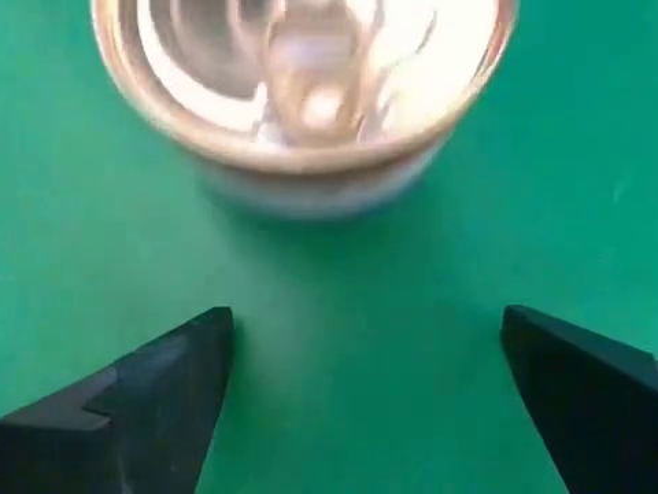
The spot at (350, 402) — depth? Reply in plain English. The depth of the spot at (350, 402) is 110 mm.
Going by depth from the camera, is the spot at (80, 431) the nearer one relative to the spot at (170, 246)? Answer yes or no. Yes.
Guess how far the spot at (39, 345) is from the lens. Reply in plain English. The range from the camera to the spot at (39, 345) is 113 mm.
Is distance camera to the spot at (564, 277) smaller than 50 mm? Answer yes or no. No.
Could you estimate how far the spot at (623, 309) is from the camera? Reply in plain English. From where the picture was taken, the spot at (623, 309) is about 117 mm away.
